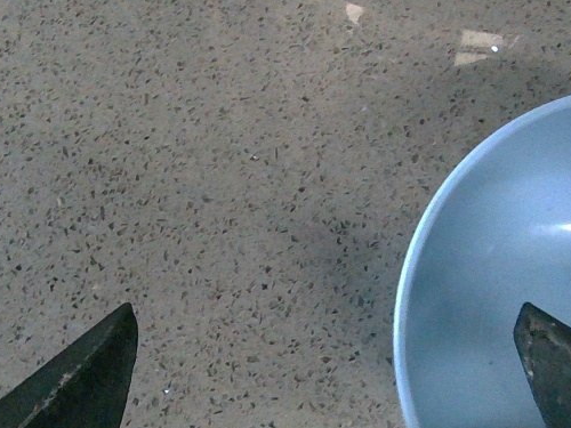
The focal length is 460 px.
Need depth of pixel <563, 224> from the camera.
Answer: 16 centimeters
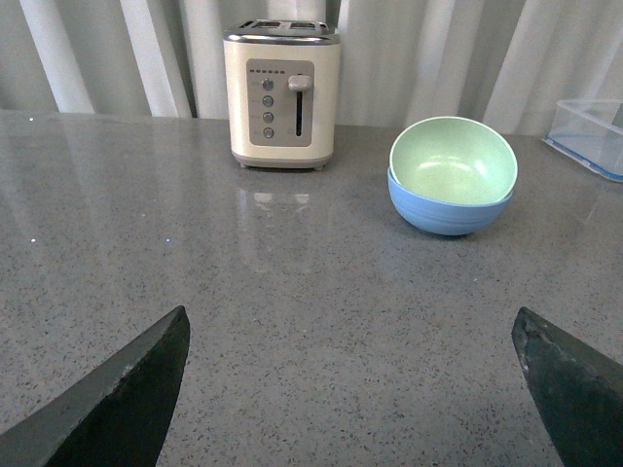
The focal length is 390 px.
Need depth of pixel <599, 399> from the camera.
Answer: 7 centimeters
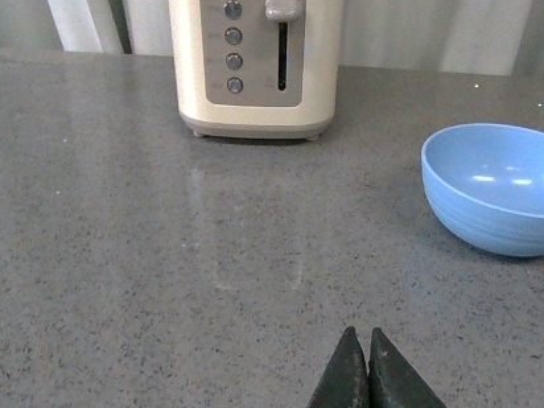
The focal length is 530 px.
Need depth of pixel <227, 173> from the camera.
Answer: 46 centimeters
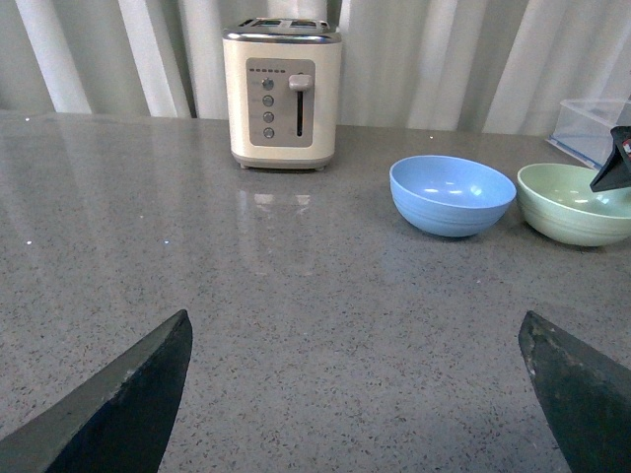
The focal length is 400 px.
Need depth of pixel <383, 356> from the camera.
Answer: 29 centimeters
